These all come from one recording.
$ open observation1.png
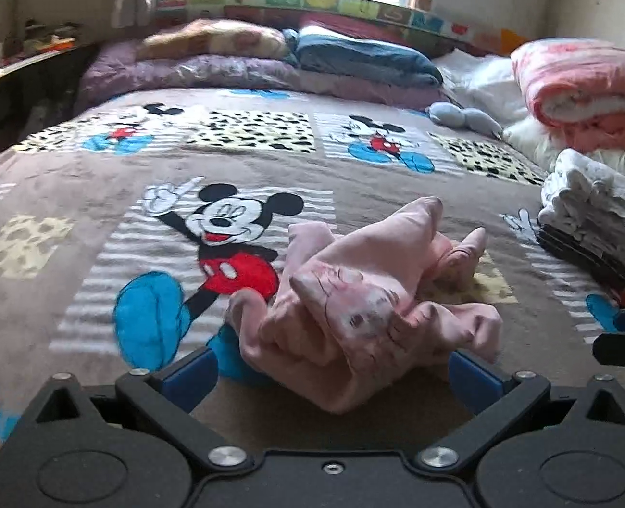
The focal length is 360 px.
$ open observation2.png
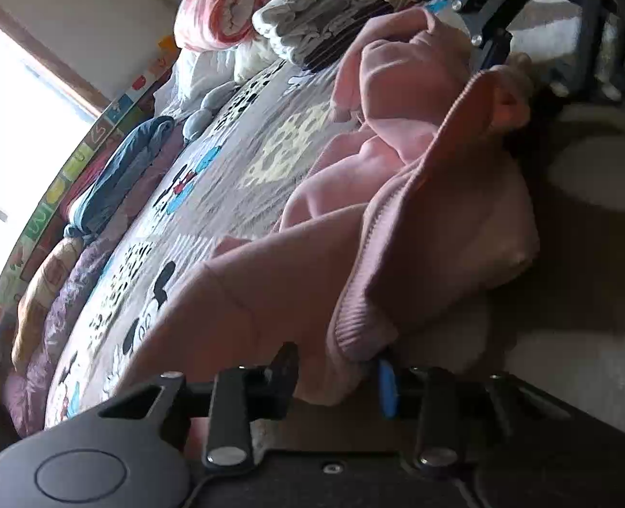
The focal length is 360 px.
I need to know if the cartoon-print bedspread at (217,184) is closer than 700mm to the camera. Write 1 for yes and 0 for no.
1
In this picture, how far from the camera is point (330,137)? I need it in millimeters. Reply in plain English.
From the lens, point (330,137) is about 345mm away.
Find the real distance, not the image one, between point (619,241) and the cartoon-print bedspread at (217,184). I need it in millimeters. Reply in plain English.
The vector from point (619,241) to the cartoon-print bedspread at (217,184) has a length of 516mm.
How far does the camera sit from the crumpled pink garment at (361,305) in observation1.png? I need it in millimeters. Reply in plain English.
The z-distance from the camera to the crumpled pink garment at (361,305) in observation1.png is 229mm.
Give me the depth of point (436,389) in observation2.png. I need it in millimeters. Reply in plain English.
Point (436,389) in observation2.png has a depth from the camera of 83mm.
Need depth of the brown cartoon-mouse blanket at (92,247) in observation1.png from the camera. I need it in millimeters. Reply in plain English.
Relative to the camera, the brown cartoon-mouse blanket at (92,247) in observation1.png sits at a depth of 383mm.
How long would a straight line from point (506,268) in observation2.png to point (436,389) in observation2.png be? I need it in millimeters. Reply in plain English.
The vector from point (506,268) in observation2.png to point (436,389) in observation2.png has a length of 61mm.
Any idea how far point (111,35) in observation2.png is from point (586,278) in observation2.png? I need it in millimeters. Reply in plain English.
A string stretched from point (111,35) in observation2.png to point (586,278) in observation2.png would measure 2151mm.
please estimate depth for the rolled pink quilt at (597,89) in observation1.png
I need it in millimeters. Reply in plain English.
Seen from the camera, the rolled pink quilt at (597,89) in observation1.png lies at a depth of 678mm.
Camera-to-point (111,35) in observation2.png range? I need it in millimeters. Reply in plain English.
Point (111,35) in observation2.png has a depth from the camera of 1437mm.
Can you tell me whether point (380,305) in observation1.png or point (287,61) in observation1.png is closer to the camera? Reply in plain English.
Between point (287,61) in observation1.png and point (380,305) in observation1.png, the nearer to the camera turns out to be point (380,305) in observation1.png.
